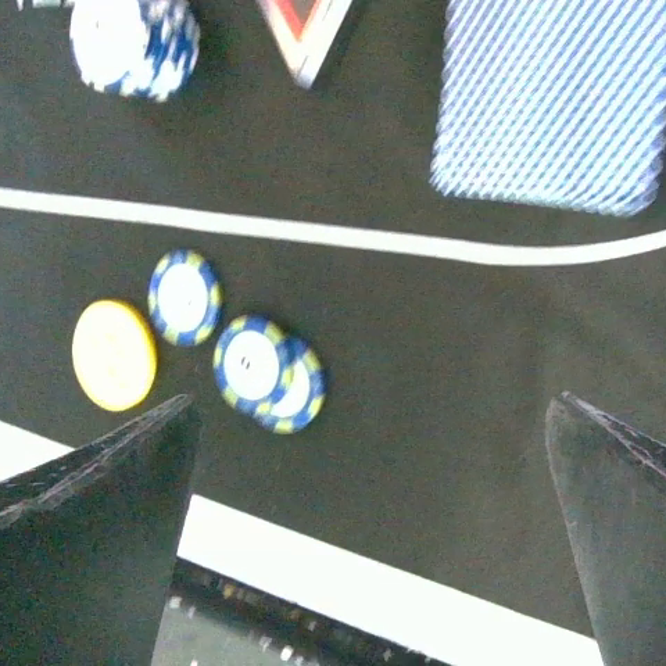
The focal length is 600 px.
From the wrist camera, does the yellow disc show up left or right of the gripper?
Answer: Left.
What advance is still needed to bring the fingertips level with the blue-and-white chip at 183,285?
Answer: 10.5 centimeters.
how far left or right do the fingers have to go to be in line with the blue-and-white chip at 183,285
Answer: 8.4 centimeters left.
how far is the yellow disc in front of gripper along the direction its pointing
Answer: 9.8 centimeters.
